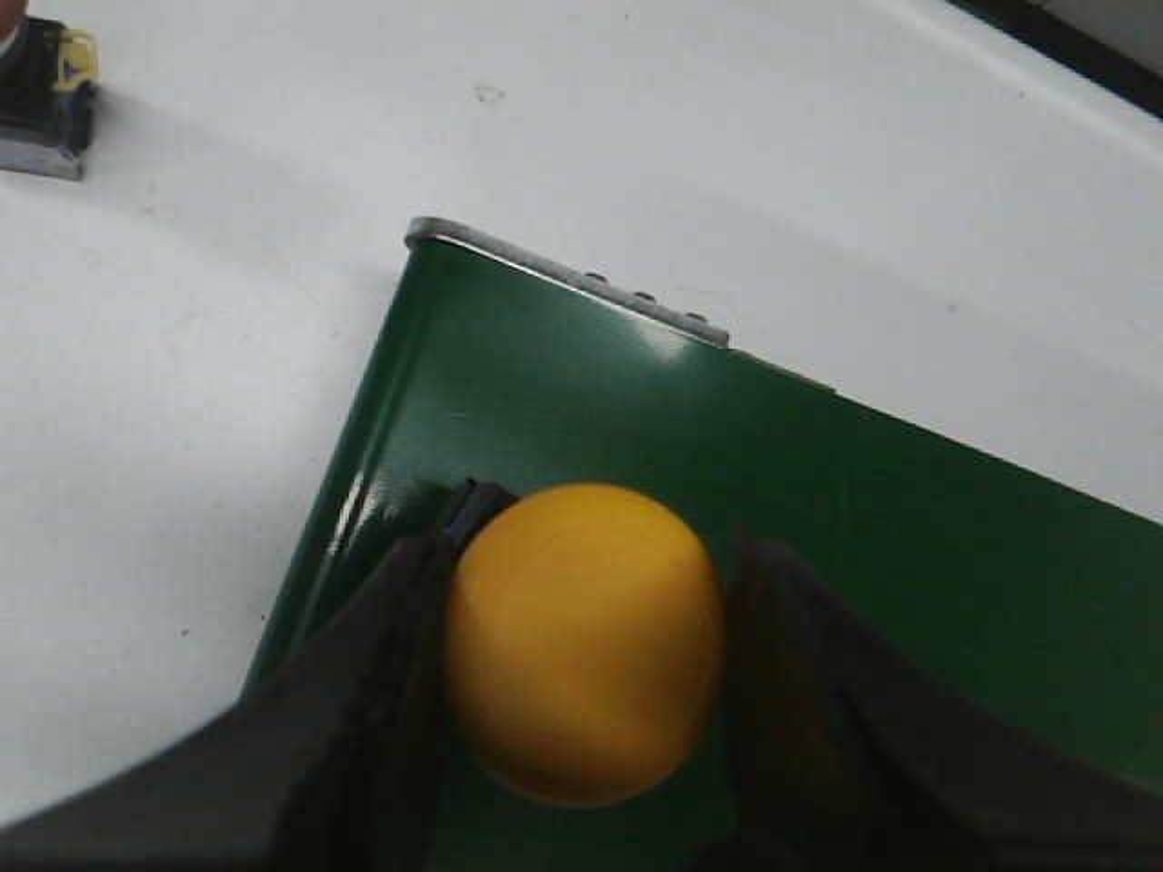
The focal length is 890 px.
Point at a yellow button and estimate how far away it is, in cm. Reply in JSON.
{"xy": [587, 631], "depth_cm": 11.2}
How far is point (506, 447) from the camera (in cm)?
20.5
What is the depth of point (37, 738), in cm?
22.8
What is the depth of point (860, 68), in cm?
33.1
